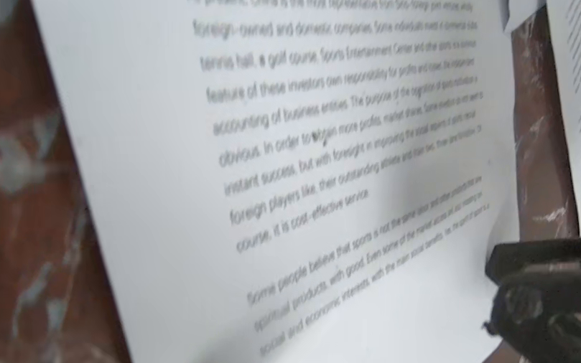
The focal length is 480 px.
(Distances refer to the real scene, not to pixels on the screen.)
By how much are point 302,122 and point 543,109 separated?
189mm

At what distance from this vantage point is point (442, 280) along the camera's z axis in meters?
0.187

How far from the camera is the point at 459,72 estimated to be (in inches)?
7.85

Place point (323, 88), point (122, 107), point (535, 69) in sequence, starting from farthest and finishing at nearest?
1. point (535, 69)
2. point (323, 88)
3. point (122, 107)

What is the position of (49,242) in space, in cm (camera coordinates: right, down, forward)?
(-4.3, 1.1, 8.7)

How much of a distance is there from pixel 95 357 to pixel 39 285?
17 millimetres

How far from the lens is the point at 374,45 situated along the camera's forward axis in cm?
16.0

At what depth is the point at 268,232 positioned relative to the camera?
0.405 feet

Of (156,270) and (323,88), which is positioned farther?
(323,88)

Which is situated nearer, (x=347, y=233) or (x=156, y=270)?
(x=156, y=270)

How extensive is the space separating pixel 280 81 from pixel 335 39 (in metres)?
0.026

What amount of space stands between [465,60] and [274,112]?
10.9cm

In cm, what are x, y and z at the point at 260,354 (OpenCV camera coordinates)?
(-0.8, 4.2, 12.0)

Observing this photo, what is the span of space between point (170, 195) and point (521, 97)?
203mm

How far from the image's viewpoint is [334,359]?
0.139m

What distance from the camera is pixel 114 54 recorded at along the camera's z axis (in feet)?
0.324

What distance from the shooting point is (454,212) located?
19.5 centimetres

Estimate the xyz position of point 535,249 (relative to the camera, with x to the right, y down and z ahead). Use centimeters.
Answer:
(10.6, 2.8, 20.6)

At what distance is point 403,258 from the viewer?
0.551 ft

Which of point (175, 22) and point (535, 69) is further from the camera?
point (535, 69)

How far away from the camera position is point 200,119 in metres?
0.111

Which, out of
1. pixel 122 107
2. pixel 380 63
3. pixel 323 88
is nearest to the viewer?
pixel 122 107

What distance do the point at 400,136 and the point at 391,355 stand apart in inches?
2.77
